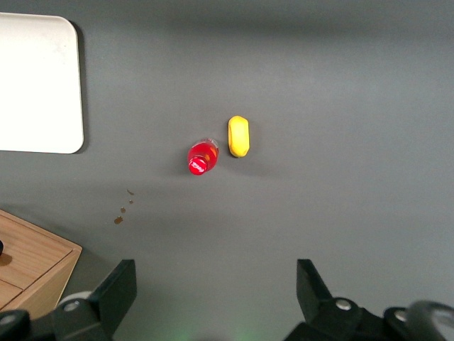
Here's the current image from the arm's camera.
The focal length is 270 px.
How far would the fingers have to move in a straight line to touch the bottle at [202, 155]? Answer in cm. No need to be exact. 28 centimetres
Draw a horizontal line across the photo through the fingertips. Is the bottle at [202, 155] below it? no
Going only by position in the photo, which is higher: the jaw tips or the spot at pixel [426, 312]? the jaw tips
